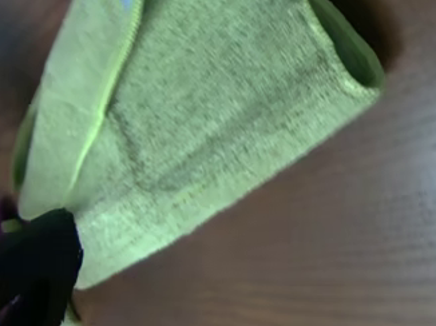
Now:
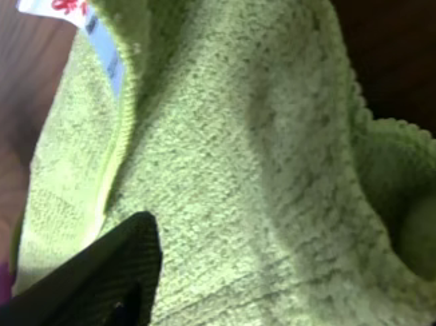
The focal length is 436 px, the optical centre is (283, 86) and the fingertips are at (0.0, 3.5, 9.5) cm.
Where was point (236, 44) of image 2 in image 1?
out of view
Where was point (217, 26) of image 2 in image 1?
out of view
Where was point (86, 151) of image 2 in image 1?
[97, 54]
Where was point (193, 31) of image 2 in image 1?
out of view
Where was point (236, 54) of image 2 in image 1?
out of view
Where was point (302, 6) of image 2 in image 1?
out of view
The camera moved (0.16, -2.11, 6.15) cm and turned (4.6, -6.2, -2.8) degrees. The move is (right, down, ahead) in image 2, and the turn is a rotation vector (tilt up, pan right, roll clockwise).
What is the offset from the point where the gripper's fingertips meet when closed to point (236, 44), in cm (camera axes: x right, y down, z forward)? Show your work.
Same point in image 1: out of view, so can't triangulate
Estimated depth ≈ 9.9 cm
Right of the camera = (x − centre x) × depth / focal length = (236 − 283) × 9.9 / 436 = -1.1 cm
Down from the camera = (y − centre y) × depth / focal length = (44 − 86) × 9.9 / 436 = -1.0 cm
From the fingertips = (right, down, depth) − fingertips = (-1.1, -1.0, 9.9) − (0.0, 3.5, 9.5) = (-1.1, -4.5, 0.4) cm
Between the fingers? no
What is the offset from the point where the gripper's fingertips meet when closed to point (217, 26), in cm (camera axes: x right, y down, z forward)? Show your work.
Same point in image 1: out of view, so can't triangulate
Estimated depth ≈ 10.2 cm
Right of the camera = (x − centre x) × depth / focal length = (217 − 283) × 10.2 / 436 = -1.5 cm
Down from the camera = (y − centre y) × depth / focal length = (26 − 86) × 10.2 / 436 = -1.4 cm
From the fingertips = (right, down, depth) − fingertips = (-1.5, -1.4, 10.2) − (0.0, 3.5, 9.5) = (-1.5, -4.9, 0.7) cm
Between the fingers? no
